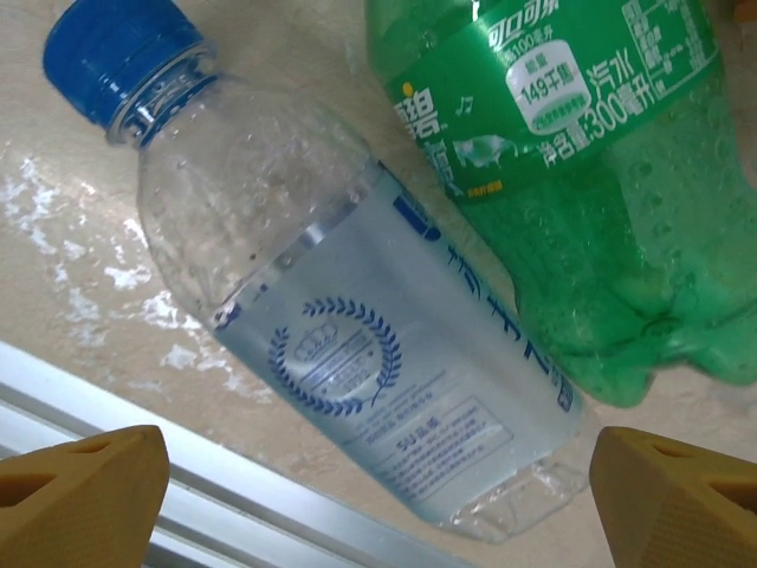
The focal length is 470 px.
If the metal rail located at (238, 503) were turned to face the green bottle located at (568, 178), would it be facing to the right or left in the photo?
right

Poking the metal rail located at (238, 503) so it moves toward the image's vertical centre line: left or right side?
left

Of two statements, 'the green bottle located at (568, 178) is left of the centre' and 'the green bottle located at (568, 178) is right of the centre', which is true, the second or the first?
the second

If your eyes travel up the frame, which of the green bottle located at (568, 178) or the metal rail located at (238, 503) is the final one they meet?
the green bottle

